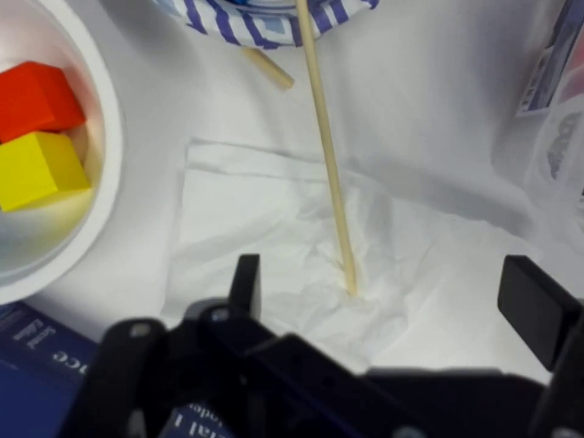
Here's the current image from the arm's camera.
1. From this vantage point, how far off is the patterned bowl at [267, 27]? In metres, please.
The camera depth at the patterned bowl at [267, 27] is 0.206m.
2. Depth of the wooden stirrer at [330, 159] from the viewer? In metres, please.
In camera coordinates, the wooden stirrer at [330, 159] has a depth of 0.229m.
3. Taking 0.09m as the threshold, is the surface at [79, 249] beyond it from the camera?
Yes.
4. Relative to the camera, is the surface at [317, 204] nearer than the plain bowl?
No.
